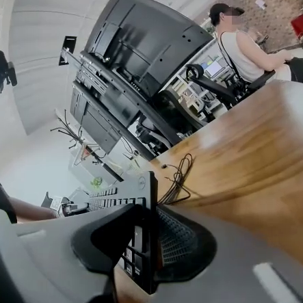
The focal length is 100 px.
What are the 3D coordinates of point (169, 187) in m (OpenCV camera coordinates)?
(0.047, 0.094, 0.261)

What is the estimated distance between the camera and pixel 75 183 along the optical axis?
5.257 feet

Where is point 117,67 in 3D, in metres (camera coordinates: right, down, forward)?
(-0.187, -0.477, 0.483)

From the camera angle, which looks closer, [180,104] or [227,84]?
[180,104]

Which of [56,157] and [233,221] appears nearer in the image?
[233,221]

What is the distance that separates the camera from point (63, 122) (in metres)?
0.956

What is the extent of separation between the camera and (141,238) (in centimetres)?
8.8

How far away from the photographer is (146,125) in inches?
47.89

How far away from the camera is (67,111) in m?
2.030

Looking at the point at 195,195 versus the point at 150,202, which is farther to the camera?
the point at 195,195

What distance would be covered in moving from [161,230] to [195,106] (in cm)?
240.9

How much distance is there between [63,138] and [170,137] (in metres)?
2.508

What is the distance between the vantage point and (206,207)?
139 mm

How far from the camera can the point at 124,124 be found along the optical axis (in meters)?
0.675

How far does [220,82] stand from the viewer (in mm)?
1751

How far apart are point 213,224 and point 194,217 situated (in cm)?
1.7

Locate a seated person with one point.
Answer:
(244, 47)

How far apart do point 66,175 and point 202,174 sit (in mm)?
2227

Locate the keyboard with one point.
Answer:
(112, 198)
